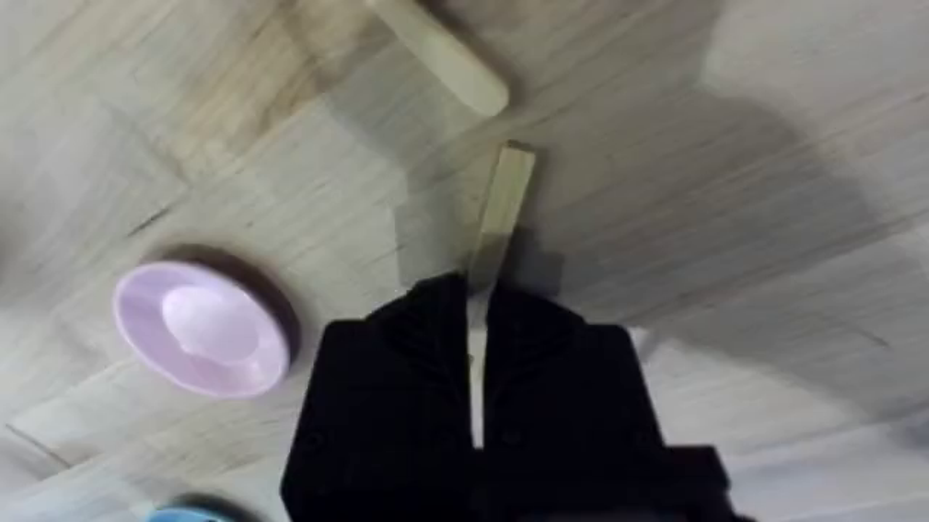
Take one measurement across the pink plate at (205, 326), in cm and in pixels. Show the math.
Real span: about 7.8 cm
Opposite edges: (121, 279), (282, 380)
Apparent span = sqrt((282 - 121)^2 + (380 - 279)^2) = 190 px
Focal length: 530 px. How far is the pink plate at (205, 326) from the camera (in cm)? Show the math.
Depth = focal length * real span / apparent span = 530 * 7.8 / 190 = 21.8 cm
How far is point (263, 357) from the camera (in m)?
0.24
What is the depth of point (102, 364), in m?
0.27
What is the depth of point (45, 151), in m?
0.20
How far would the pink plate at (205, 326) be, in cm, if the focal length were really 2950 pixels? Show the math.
Depth = focal length * real span / apparent span = 2950 * 7.8 / 190 = 121.1 cm
